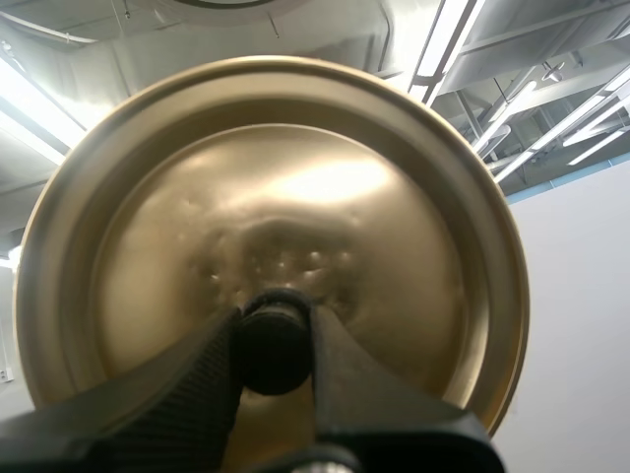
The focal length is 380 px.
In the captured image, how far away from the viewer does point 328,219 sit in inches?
5.61

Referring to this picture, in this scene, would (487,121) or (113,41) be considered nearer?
(113,41)

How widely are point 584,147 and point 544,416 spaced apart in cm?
634.0

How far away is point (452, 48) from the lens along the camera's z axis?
1995mm

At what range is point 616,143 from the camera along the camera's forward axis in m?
5.528

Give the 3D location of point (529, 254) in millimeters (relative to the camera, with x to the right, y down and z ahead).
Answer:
(304, 28, 559)

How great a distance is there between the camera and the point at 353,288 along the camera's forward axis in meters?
0.145

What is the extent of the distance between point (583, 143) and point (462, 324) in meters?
6.750

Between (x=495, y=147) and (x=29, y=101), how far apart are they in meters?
5.087

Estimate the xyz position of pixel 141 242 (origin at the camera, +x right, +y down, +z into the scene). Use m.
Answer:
(-0.067, 0.003, 0.142)

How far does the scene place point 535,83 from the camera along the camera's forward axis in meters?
3.198

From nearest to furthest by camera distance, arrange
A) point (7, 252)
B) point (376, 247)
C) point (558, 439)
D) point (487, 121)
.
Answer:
1. point (376, 247)
2. point (558, 439)
3. point (7, 252)
4. point (487, 121)

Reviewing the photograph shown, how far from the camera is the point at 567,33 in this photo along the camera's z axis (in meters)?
2.652

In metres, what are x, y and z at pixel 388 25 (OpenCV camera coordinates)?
(0.344, -1.092, 1.973)

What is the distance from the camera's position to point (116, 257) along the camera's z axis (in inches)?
5.59

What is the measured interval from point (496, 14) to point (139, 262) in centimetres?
264.3

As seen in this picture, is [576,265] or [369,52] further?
[369,52]

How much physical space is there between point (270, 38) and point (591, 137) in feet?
18.309

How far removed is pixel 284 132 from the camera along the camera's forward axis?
0.146 m

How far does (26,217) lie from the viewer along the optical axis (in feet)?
8.051

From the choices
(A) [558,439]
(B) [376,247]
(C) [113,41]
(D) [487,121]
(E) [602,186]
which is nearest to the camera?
(B) [376,247]

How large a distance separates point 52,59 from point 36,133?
0.559 m

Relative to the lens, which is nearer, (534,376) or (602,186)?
(534,376)
